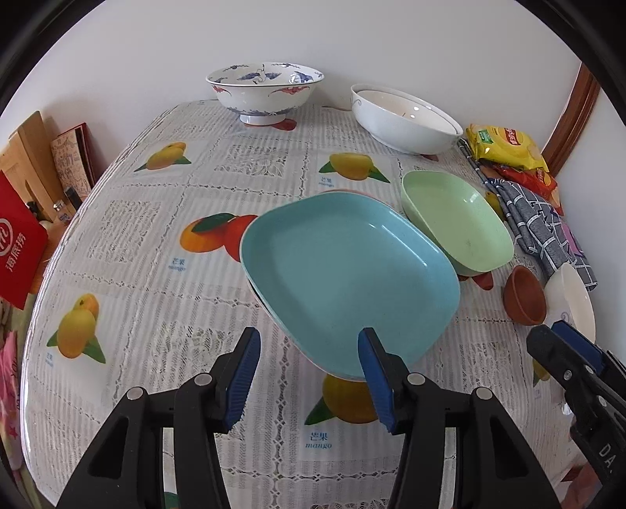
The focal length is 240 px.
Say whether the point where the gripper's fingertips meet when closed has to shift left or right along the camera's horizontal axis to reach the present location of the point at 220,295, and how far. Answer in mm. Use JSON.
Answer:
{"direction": "left", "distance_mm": 64}

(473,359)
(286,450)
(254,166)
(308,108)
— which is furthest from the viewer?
(308,108)

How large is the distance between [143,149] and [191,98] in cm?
20.8

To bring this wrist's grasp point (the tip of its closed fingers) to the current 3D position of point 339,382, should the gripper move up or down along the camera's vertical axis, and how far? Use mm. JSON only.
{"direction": "down", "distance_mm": 37}

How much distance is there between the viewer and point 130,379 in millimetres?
123

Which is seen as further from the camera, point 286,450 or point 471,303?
point 471,303

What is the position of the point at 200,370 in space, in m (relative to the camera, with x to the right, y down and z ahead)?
(-0.072, 0.064, 0.139)

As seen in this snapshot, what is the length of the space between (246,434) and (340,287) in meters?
0.12

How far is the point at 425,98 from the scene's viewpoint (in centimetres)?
36.0

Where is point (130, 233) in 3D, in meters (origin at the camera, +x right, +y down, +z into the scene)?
(-0.173, -0.038, 0.185)

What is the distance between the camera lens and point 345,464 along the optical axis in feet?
0.38

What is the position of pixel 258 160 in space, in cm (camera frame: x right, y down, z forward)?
(-6.0, -13.0, 25.5)

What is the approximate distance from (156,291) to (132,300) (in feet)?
0.08

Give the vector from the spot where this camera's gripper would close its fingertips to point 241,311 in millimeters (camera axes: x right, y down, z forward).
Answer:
(-48, -7, 34)

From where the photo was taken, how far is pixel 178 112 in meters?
0.33

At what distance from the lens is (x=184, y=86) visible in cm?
33.6

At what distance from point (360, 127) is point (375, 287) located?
1.023 ft

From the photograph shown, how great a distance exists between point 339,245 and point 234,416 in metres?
0.14

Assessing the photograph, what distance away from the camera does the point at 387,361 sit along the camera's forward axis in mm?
86

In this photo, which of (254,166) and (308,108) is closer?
(254,166)

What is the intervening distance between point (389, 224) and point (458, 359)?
130 mm

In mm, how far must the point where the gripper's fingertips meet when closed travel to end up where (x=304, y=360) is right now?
32

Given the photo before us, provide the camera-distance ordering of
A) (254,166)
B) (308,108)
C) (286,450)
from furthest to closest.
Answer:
(308,108)
(254,166)
(286,450)

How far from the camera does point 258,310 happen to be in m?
0.17

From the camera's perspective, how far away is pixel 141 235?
185 mm

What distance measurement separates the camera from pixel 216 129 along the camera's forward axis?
11.47 inches

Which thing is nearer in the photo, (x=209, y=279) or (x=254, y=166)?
(x=209, y=279)
